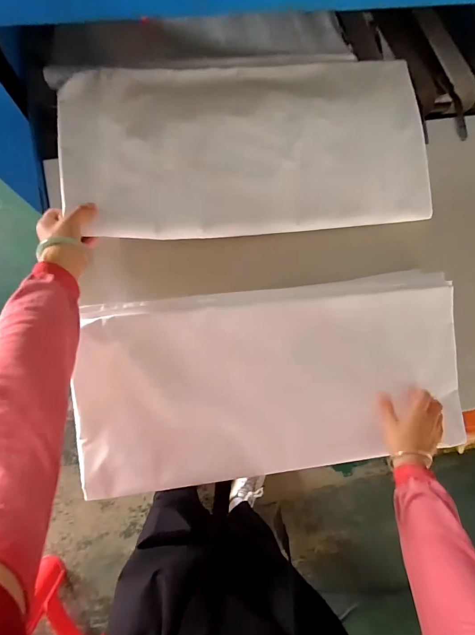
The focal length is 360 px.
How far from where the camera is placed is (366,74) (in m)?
0.65

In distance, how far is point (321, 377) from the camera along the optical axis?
1.921ft

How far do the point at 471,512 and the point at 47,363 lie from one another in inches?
61.82

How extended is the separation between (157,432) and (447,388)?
48.4 cm

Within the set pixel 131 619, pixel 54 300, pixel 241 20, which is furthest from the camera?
pixel 241 20

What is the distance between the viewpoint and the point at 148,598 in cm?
48.6

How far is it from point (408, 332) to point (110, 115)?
59.9 cm

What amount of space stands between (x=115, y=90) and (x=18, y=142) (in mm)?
232

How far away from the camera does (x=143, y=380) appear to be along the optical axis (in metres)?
0.55

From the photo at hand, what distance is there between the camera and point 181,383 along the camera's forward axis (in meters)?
0.56

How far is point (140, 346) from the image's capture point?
54.8cm

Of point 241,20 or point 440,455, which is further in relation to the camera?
point 440,455

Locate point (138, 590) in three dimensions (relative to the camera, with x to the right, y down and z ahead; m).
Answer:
(-0.137, 0.377, 0.496)

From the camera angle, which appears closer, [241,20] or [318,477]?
[241,20]

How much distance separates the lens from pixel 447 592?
0.37 meters

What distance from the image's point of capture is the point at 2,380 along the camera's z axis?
0.32 meters

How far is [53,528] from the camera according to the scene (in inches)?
46.01

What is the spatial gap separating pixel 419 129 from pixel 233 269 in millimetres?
415

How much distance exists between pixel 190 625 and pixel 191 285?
0.49m

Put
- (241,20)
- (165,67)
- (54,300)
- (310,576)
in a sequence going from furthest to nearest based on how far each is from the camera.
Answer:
(310,576) → (241,20) → (165,67) → (54,300)

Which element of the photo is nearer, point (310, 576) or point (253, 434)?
point (253, 434)

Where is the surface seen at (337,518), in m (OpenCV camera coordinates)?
(0.337, 0.675, 1.204)

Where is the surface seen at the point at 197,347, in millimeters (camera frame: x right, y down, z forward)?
(-62, 47, 562)
